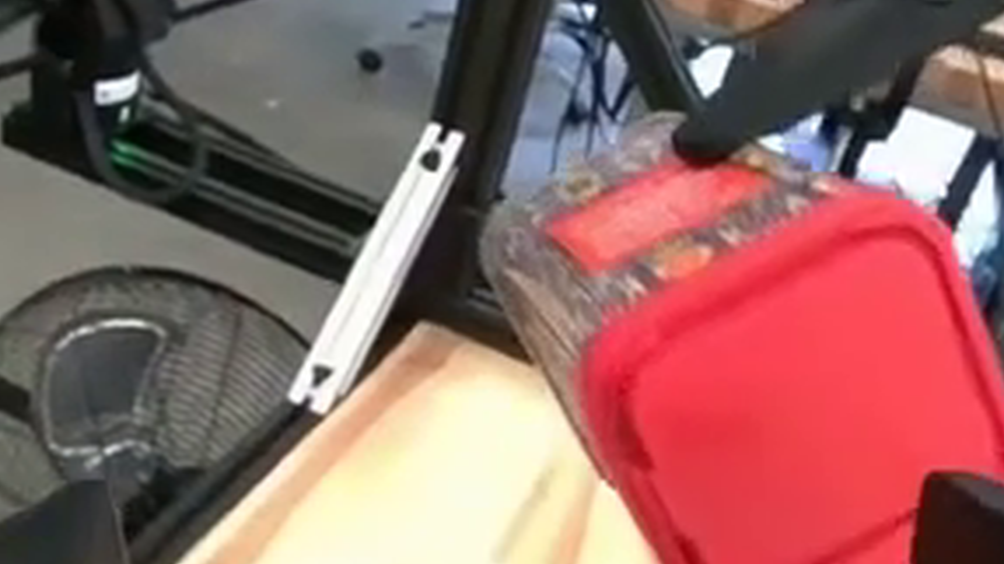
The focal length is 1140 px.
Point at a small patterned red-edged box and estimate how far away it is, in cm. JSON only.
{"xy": [739, 303], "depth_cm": 12.9}
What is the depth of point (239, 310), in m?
1.102
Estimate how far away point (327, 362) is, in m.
0.533
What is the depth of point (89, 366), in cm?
116.7
